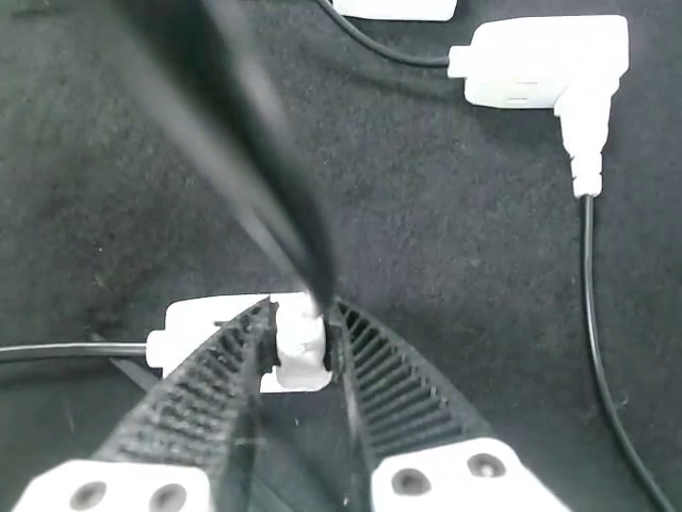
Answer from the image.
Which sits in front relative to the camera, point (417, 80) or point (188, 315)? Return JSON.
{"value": "point (188, 315)"}

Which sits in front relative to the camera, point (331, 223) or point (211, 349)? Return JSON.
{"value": "point (211, 349)"}

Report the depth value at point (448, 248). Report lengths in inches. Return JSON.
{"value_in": 6.6}

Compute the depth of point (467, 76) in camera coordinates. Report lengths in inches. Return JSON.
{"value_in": 6.8}

